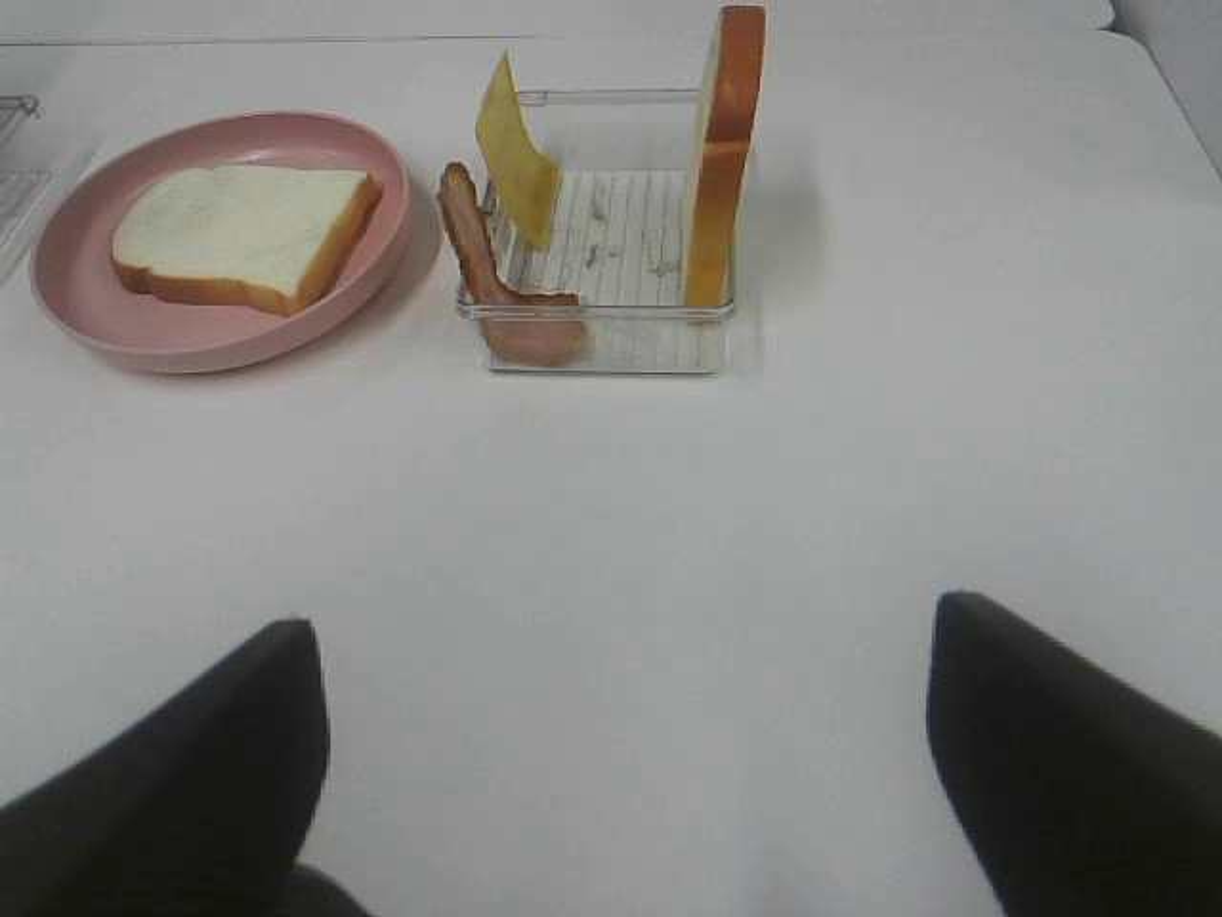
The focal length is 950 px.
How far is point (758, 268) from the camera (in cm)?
52.7
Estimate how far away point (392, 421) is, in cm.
47.0
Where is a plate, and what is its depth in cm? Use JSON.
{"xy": [142, 333], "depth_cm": 51.2}
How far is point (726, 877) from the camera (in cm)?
32.4
